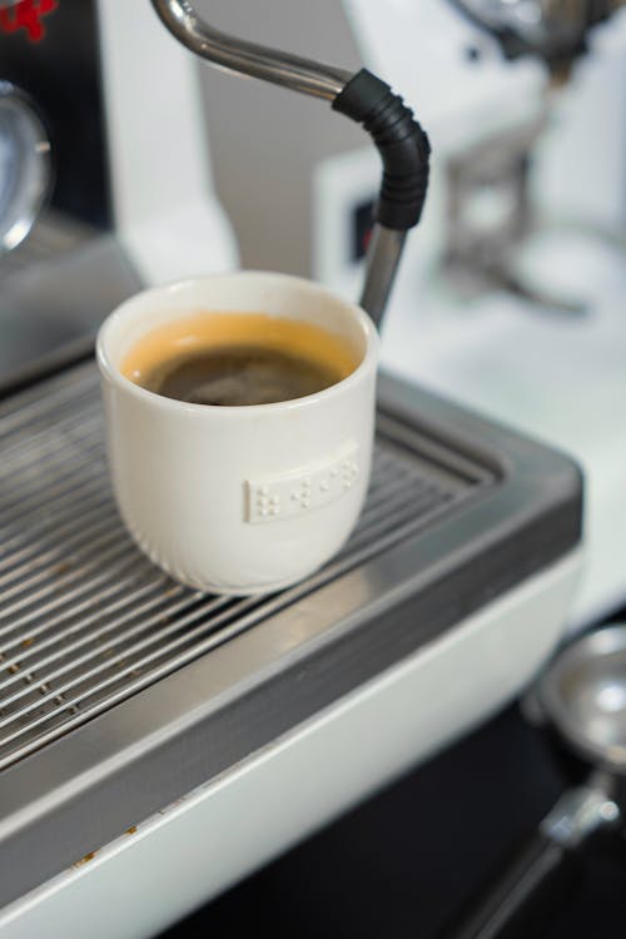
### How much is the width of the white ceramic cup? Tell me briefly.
In reality, the white ceramic cup is 7.4 cm wide.

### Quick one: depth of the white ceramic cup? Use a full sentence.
The distance between the camera and the white ceramic cup comes out to 50.8 cm.

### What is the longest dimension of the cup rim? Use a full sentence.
In the real world, the longest dimension of the cup rim is about 8.0 cm.

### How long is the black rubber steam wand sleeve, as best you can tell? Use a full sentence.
The object referred to as the black rubber steam wand sleeve is roughly 4.6 cm long.

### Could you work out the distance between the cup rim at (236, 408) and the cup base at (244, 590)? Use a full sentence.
The distance separating the cup rim at (236, 408) and the cup base at (244, 590) is roughly 6.8 cm.

